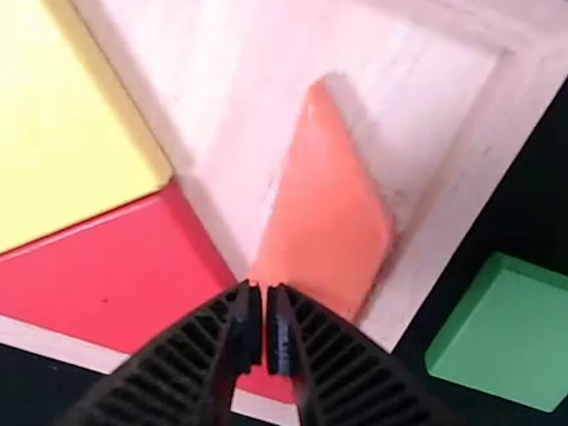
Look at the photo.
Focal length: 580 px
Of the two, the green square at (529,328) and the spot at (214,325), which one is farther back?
green square at (529,328)

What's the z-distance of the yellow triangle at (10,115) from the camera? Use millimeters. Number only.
126

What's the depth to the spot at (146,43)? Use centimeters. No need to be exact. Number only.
12

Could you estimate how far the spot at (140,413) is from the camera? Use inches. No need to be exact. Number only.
4

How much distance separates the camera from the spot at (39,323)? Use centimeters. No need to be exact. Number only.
15

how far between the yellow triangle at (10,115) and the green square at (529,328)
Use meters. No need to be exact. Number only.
0.13

